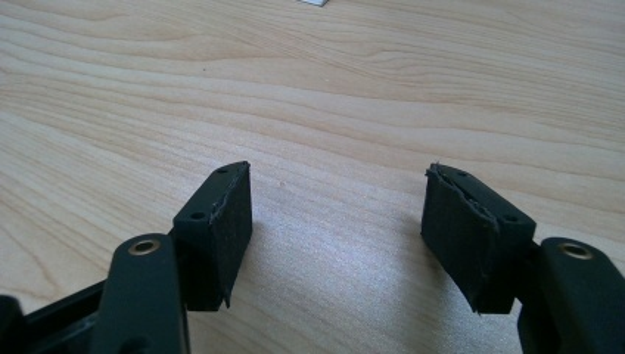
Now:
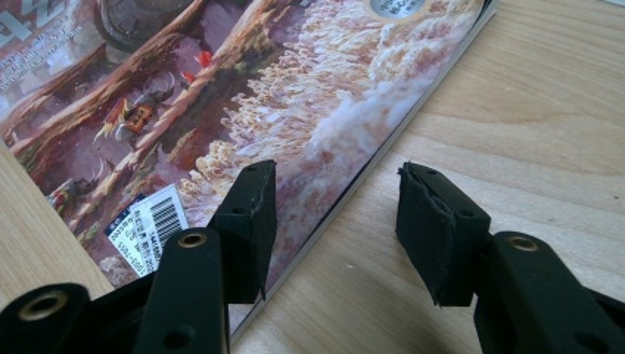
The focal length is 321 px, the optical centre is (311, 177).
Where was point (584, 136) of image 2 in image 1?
[207, 45]
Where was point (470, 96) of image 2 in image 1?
[144, 30]
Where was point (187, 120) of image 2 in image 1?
out of view
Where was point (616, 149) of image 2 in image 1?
[223, 50]
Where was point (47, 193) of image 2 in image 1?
out of view
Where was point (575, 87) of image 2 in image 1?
[212, 23]
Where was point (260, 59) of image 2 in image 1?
out of view
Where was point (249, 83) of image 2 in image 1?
out of view
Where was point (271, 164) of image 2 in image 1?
on the gripper
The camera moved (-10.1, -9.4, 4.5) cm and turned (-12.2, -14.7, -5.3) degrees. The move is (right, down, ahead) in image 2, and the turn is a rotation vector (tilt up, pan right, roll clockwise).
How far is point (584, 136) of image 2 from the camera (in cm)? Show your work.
Match in image 1: (207, 45)
Lens distortion: small
With the camera's turn undone = (207, 45) rotated by (12.2, 14.7, 5.3) degrees = (303, -42)
Shift in x = 303 − 584 = -281 px
Pixels from centre = 303 − 311 = -8 px
Depth = (focal length × move right − pixels from centre × move ahead) / shift = (321 × (-10.1) − (-8) × 4.5) / (-281) = (-3242.1 − (-36)) / (-281) = -3206.1 / (-281) = 11.4 cm
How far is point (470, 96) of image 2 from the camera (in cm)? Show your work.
Match in image 1: (144, 30)
Lens distortion: small
With the camera's turn undone = (144, 30) rotated by (12.2, 14.7, 5.3) degrees = (241, -56)
Shift in x = 241 − 470 = -229 px
Pixels from centre = 241 − 311 = -70 px
Depth = (focal length × move right − pixels from centre × move ahead) / shift = (321 × (-10.1) − (-70) × 4.5) / (-229) = (-3242.1 − (-315)) / (-229) = -2927.1 / (-229) = 12.8 cm
